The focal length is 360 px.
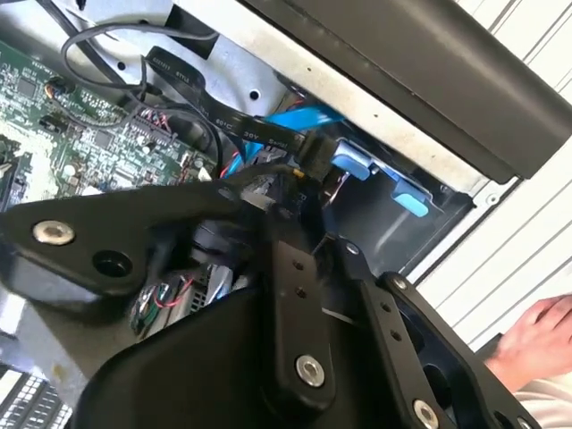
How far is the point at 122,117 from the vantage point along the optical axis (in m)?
0.27

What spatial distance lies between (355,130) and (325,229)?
43 millimetres

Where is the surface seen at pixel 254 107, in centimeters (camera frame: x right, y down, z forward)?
(-1.7, -5.7, 19.2)

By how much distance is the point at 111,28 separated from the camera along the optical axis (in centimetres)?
16.9

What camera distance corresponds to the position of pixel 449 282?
37.3 centimetres

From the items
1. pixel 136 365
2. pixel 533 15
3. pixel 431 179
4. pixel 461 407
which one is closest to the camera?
pixel 136 365

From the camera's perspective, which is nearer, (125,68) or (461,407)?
(461,407)

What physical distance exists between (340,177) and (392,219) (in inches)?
2.24

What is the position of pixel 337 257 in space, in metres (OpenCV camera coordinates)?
(0.018, 0.015, 0.121)

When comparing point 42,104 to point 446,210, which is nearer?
point 446,210

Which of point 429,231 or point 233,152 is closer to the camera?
point 429,231

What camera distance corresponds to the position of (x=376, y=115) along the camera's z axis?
0.413 feet

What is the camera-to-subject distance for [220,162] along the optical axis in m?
0.28

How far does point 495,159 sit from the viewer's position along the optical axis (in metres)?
0.14

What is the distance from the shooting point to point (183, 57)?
0.587 feet

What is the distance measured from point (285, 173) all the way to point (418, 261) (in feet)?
0.24

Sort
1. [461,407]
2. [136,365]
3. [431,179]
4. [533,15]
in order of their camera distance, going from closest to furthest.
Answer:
1. [136,365]
2. [461,407]
3. [431,179]
4. [533,15]

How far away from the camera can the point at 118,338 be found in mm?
69

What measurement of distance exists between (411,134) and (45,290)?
0.12m

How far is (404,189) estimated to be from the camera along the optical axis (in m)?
0.15

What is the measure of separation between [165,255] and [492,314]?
1.372ft

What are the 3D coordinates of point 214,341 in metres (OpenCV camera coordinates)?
(-0.014, 0.026, 0.072)
